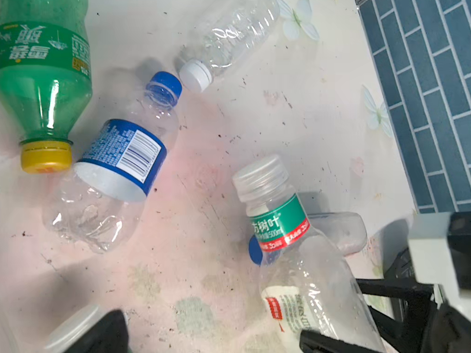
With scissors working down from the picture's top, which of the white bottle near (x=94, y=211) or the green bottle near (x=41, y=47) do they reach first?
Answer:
The green bottle
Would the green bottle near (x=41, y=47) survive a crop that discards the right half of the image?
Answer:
Yes
